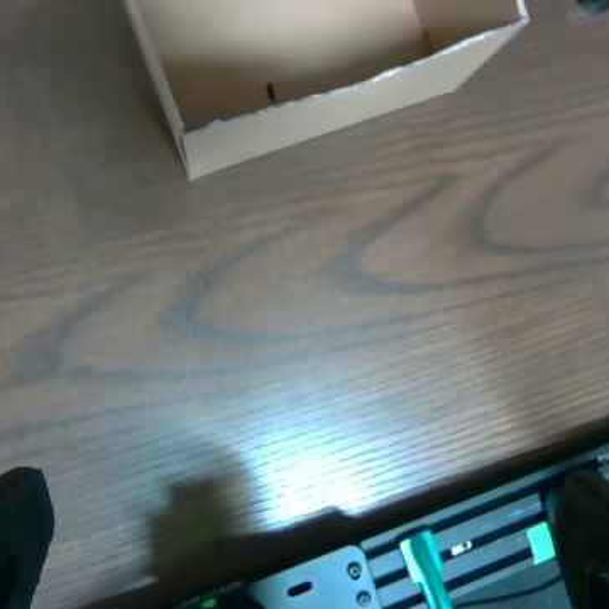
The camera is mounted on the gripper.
Up or down in image to aim the gripper at the box at (278, 70):
up
the box at (278, 70) range from camera (metres):
0.362
the box at (278, 70) L/R of the jaws:
left
